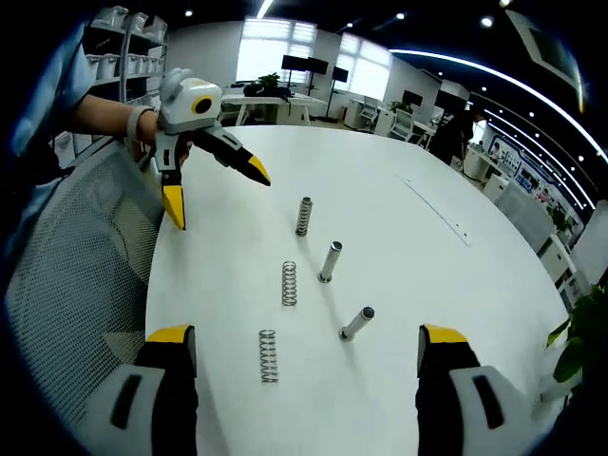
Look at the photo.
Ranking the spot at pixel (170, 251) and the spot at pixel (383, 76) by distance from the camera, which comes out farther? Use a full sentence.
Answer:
Comparing how far the spot at pixel (170, 251) and the spot at pixel (383, 76) are from the camera, the farther is the spot at pixel (383, 76).
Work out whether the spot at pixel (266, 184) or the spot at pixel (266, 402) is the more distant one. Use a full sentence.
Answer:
Between the spot at pixel (266, 184) and the spot at pixel (266, 402), the greater distance from the camera belongs to the spot at pixel (266, 184).
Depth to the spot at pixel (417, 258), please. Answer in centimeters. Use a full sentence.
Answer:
Relative to the camera, the spot at pixel (417, 258) sits at a depth of 29.2 cm.
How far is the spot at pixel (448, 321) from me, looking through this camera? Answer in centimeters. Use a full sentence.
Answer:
The spot at pixel (448, 321) lies at roughly 21.0 cm from the camera.
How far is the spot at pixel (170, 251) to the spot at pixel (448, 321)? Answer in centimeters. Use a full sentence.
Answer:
The spot at pixel (448, 321) lies at a distance from the spot at pixel (170, 251) of about 39.8 cm.
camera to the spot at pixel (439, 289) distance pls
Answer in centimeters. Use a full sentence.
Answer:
The distance from the camera to the spot at pixel (439, 289) is 25.1 cm.
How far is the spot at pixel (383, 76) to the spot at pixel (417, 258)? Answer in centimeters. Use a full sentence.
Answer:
The distance of the spot at pixel (383, 76) from the spot at pixel (417, 258) is about 552.9 cm.
